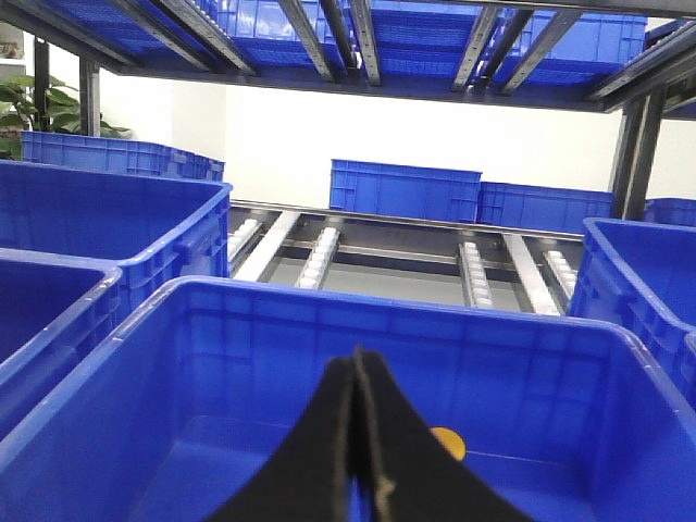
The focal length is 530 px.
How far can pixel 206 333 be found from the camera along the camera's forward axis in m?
0.525

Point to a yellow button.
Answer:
[448, 443]

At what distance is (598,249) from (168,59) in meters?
1.864

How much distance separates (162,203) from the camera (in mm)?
823

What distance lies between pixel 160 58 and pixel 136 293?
1.779 metres

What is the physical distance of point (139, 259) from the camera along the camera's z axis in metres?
0.544

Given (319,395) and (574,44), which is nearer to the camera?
(319,395)

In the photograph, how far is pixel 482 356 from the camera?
496 mm

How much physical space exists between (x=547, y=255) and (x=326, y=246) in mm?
447

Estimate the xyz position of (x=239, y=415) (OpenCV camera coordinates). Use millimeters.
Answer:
(-116, 172, 555)

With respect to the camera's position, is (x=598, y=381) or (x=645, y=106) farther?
(x=645, y=106)

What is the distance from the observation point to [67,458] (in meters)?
0.350

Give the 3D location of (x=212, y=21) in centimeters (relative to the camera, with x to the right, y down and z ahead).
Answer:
(-40.6, -66.5, 156.4)

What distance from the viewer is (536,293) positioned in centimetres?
87.1

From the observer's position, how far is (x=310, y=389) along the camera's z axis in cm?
53.4

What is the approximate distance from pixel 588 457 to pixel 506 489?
82mm

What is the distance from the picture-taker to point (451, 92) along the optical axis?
1970 millimetres

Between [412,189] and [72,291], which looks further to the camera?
[412,189]
